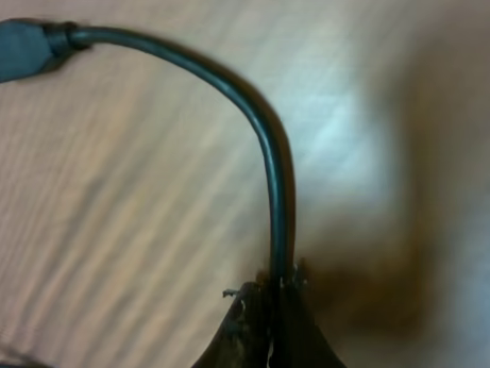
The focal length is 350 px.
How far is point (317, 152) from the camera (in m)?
0.087
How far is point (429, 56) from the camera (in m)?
0.075
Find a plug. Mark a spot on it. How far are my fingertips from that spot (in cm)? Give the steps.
Where the fingertips would meet: pixel (276, 301), depth ≈ 9.5 cm
Plug: pixel (15, 49), depth ≈ 10.3 cm
Ahead = object depth − fingertip depth = 10.3 − 9.5 = 0.8 cm
Right of the fingertips ≈ -7.9 cm
Down from the fingertips ≈ -7.3 cm
Total distance = √(ahead² + right² + down²) = √(0.8² + (-7.9)² + (-7.3)²) = 10.8 cm
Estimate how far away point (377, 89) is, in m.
0.080
